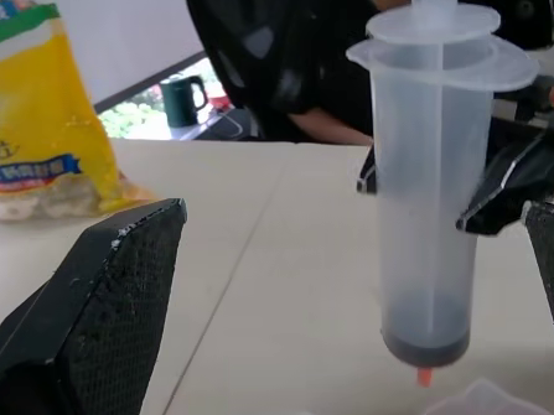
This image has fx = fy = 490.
The syringe at (x=426, y=191) — depth? [cm] Return JSON.
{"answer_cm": 16.9}
Tell me the distance from the viewpoint to the spot at (x=388, y=266). [cm] Return JSON.
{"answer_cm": 20.2}
Looking at this photo, would you say the spot at (x=221, y=283) is nearer to the camera than the spot at (x=460, y=206)? Return JSON.
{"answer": false}
Tell me how far into the scene the spot at (x=144, y=196) sits, measured from the camera. [cm] Return JSON.
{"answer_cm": 65.0}
